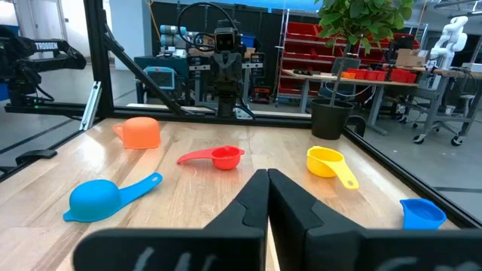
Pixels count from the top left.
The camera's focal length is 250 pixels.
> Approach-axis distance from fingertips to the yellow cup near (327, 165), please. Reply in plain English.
Ignoring sideways offset, the yellow cup near (327, 165) is ahead of the fingertips along the approach axis by 31.0 cm.
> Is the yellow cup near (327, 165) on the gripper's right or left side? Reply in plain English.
In the photo, the yellow cup near (327, 165) is found to the right of the gripper.
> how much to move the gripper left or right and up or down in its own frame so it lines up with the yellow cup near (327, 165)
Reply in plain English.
The sideways and vertical offset from the gripper's axis to the yellow cup near (327, 165) is 14.7 cm right and 15.3 cm down.
